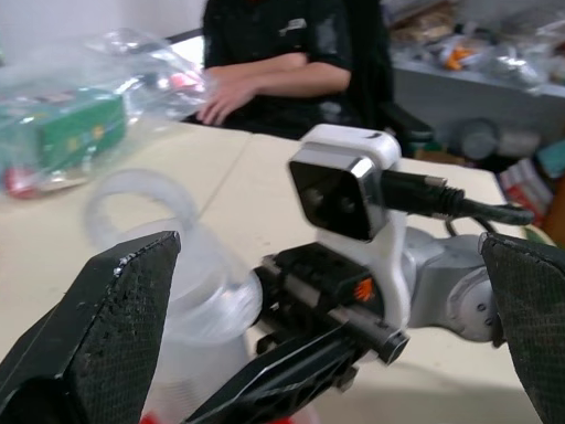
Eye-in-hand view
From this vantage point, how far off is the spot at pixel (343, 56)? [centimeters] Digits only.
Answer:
98.7
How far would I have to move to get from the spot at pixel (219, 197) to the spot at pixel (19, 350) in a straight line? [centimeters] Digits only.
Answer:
47.4
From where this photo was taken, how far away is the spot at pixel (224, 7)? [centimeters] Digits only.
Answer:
105.0
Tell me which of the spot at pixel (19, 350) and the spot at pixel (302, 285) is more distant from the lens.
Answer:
spot at pixel (302, 285)
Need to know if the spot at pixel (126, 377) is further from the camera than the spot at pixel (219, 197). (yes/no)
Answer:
no
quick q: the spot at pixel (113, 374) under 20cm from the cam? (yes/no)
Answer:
yes
